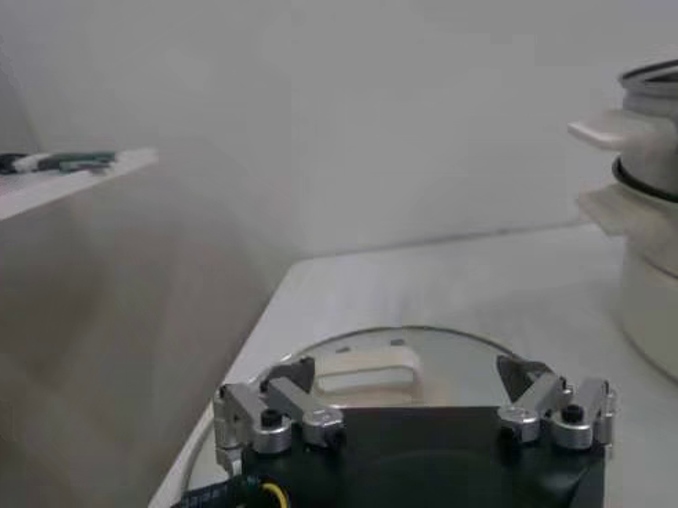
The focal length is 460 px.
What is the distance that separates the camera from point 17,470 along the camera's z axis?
98.0 cm

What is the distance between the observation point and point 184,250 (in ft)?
2.425

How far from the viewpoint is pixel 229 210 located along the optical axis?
704mm

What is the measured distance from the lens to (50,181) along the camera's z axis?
0.423m

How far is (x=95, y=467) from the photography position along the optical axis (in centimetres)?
95.3

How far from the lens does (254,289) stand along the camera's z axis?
0.750 metres

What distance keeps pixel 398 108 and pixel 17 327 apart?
2.450 feet

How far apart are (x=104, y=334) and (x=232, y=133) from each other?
43.0 centimetres

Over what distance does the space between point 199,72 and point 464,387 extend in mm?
530

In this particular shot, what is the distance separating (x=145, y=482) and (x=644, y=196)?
102.4 centimetres

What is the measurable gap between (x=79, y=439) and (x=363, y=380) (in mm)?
819

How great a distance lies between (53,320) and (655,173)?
897 millimetres

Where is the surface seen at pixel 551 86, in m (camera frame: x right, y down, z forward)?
(0.279, -0.220, 0.570)

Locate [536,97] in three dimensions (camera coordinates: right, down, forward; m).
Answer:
(0.262, -0.208, 0.578)

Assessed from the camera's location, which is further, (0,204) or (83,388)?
(83,388)

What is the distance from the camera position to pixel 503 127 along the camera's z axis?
60.0 cm

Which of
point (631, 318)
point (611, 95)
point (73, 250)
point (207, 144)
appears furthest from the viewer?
point (73, 250)

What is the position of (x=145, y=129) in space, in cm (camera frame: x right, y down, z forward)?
(-27.3, -17.7, 67.4)

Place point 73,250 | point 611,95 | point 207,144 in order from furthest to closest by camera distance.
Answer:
point 73,250 > point 207,144 > point 611,95

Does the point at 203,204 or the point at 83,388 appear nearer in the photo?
the point at 203,204

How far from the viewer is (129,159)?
0.525m

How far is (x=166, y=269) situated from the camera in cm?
75.6

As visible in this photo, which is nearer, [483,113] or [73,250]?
[483,113]
